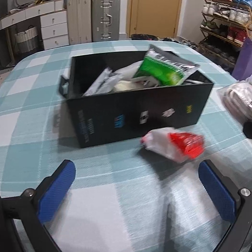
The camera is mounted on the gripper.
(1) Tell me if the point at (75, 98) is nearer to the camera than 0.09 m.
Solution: no
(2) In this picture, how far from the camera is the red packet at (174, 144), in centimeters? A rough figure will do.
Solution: 14
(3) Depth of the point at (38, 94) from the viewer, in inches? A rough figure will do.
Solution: 10
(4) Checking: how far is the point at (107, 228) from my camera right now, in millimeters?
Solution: 114
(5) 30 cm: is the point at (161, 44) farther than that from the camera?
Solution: yes
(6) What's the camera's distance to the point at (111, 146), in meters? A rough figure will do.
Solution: 0.18
